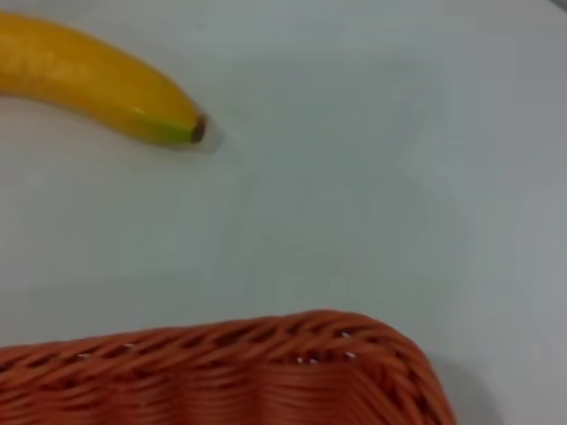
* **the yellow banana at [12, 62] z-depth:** 37.3 centimeters
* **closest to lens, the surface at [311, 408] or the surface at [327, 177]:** the surface at [311, 408]
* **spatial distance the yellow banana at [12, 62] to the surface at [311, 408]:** 21.3 centimeters
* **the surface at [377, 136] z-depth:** 38.3 centimeters
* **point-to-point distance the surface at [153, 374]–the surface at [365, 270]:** 12.5 centimeters
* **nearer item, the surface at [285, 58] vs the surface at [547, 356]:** the surface at [547, 356]
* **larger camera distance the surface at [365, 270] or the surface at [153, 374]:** the surface at [365, 270]
